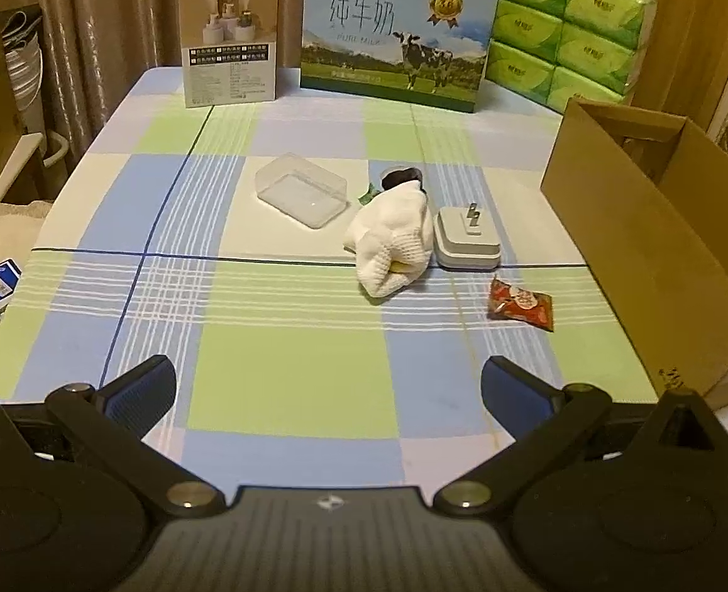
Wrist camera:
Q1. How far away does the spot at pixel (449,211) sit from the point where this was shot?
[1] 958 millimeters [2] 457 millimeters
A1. 2

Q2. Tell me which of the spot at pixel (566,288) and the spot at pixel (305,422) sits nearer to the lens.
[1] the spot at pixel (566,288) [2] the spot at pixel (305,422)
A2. 2

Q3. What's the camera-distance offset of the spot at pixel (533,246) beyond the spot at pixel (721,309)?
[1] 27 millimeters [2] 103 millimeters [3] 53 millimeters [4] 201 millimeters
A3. 4

